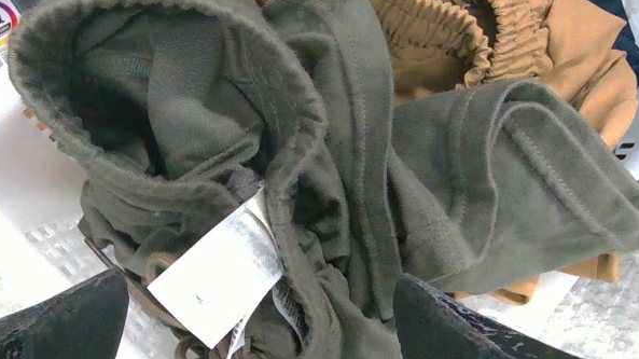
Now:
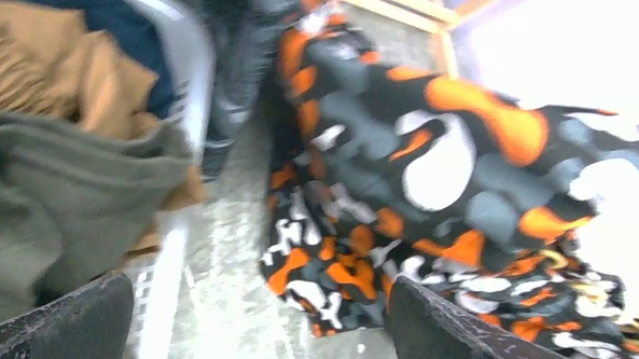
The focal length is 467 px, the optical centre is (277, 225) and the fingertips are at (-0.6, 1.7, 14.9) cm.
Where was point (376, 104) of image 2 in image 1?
out of view
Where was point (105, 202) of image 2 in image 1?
[555, 230]
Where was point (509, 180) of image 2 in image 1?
out of view
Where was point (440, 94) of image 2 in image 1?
out of view
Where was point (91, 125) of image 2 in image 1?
[602, 145]
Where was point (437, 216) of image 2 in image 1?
out of view
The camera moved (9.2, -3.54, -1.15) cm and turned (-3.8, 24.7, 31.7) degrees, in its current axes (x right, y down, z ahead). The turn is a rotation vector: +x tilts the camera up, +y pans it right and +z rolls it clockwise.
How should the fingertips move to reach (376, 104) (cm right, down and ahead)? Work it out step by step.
Same point in image 1: out of view, so can't triangulate
Depth by eye ≈ 23.8 cm
Right of the camera = (x - centre x) × depth / focal length = (376 - 277) × 23.8 / 467 = 5.0 cm
Down from the camera = (y - centre y) × depth / focal length = (104 - 225) × 23.8 / 467 = -6.2 cm
Offset = (right, down, depth) - fingertips = (5.0, -6.2, 23.8) - (-0.6, 1.7, 14.9) = (5.6, -7.9, 8.9) cm
Is that point where the fingertips would close? no
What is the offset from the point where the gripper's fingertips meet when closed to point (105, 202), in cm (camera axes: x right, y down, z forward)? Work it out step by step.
Same point in image 1: (555, 230)
Lens distortion: small
With the camera's turn undone = (555, 230) rotated by (3.8, -24.7, -31.7) degrees = (296, 123)
Parallax in x = 296 - 105 = 191 px
Pixels from centre = 296 - 277 = 19 px
Depth = (focal length × move right - pixels from centre × move ahead) / parallax = (467 × 9.2 - 19 × (-1.15)) / 191 = (4296.4 - (-21.85)) / 191 = 4318.25 / 191 = 22.6 cm
Right of the camera = (x - centre x) × depth / focal length = (105 - 277) × 22.6 / 467 = -8.3 cm
Down from the camera = (y - centre y) × depth / focal length = (202 - 225) × 22.6 / 467 = -1.1 cm
Offset = (right, down, depth) - fingertips = (-8.3, -1.1, 22.6) - (-0.6, 1.7, 14.9) = (-7.7, -2.8, 7.7) cm
Is that point where the fingertips would close? no
